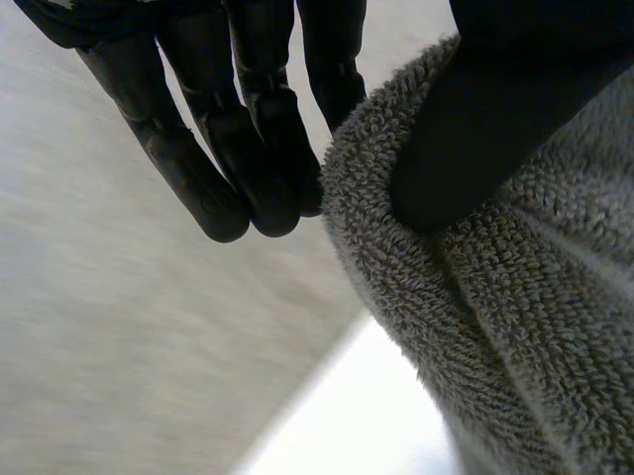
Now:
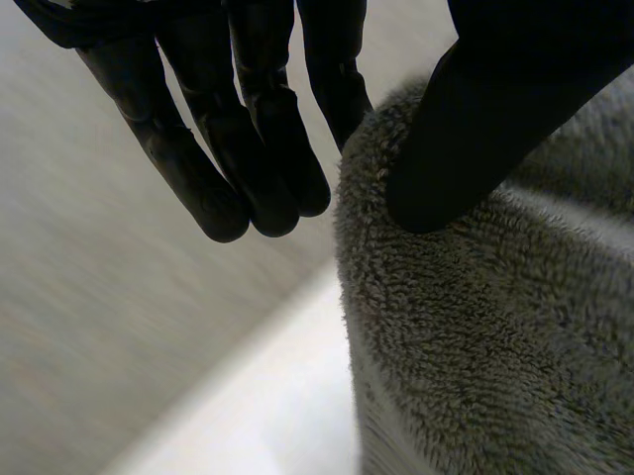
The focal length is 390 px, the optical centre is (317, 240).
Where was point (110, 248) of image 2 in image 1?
[133, 329]
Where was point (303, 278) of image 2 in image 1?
[335, 334]
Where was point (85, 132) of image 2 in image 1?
[100, 214]
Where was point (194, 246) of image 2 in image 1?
[218, 315]
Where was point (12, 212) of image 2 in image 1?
[33, 304]
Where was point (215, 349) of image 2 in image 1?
[250, 423]
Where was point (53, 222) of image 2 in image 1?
[75, 309]
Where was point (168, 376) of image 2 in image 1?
[204, 459]
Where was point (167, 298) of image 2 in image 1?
[196, 373]
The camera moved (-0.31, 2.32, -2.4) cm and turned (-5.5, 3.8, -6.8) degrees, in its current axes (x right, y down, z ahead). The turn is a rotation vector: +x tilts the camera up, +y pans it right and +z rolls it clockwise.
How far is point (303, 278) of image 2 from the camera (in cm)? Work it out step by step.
In image 1: (335, 334)
Lens distortion: small
Without the rotation = (335, 334) rotated by (5.5, -3.8, 6.8) degrees = (300, 295)
Shift in y = 295 - 278 = 17 px
Pixels from centre = 295 - 240 = 55 px
Depth = (focal length * move down - pixels from centre * move ahead) / shift = (390 * 2.32 - 55 * (-2.4)) / 17 = (904.8 - (-132)) / 17 = 1036.8 / 17 = 61.0 cm
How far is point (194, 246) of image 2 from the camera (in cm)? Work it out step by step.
In image 1: (218, 315)
Lens distortion: small
Without the rotation = (218, 315) rotated by (5.5, -3.8, 6.8) degrees = (185, 264)
Shift in y = 264 - 246 = 18 px
Pixels from centre = 264 - 240 = 24 px
Depth = (focal length * move down - pixels from centre * move ahead) / shift = (390 * 2.32 - 24 * (-2.4)) / 18 = (904.8 - (-57.6)) / 18 = 962.4 / 18 = 53.5 cm
